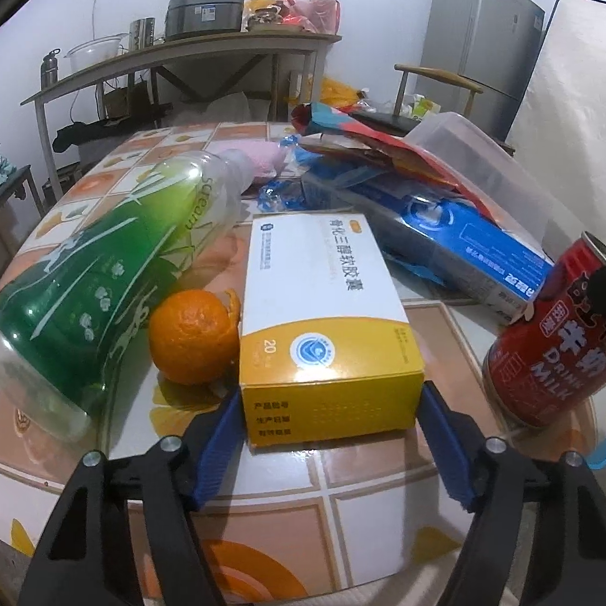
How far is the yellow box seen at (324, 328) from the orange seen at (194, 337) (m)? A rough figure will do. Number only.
0.05
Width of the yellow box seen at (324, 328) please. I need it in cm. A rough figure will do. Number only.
7
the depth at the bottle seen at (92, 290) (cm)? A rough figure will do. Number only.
9
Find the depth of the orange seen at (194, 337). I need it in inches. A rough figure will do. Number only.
4
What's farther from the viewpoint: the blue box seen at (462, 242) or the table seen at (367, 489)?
blue box
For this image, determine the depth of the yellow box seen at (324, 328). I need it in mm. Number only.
118
